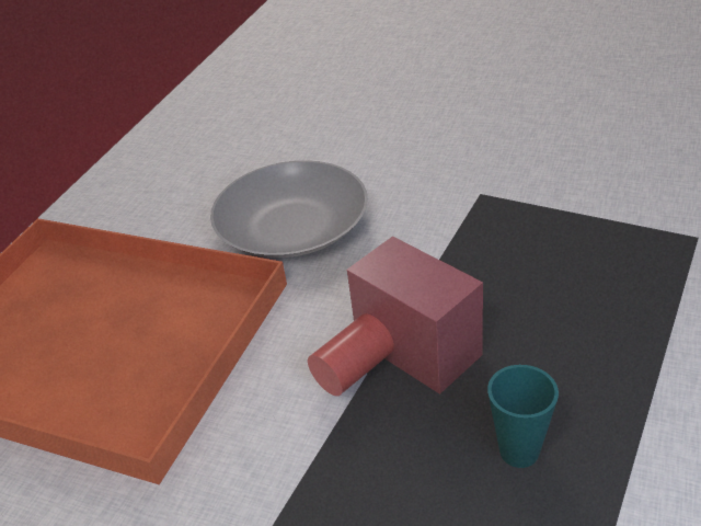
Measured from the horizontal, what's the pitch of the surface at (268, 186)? 37 deg
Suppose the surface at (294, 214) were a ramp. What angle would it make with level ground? 0 deg
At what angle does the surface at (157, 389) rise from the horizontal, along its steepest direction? 0 deg
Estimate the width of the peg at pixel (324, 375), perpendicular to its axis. 4.1 cm
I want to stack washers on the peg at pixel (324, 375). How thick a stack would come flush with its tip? 6.1 cm
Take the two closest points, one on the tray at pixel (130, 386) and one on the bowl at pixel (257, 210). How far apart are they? 0.4 cm
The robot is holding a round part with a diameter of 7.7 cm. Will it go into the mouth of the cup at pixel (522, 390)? no
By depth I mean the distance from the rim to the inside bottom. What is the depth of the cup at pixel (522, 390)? 6.7 cm
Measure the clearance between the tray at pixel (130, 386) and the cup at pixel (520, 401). 23.4 cm
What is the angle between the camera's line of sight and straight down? 50 deg
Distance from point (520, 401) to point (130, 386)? 33.4 cm
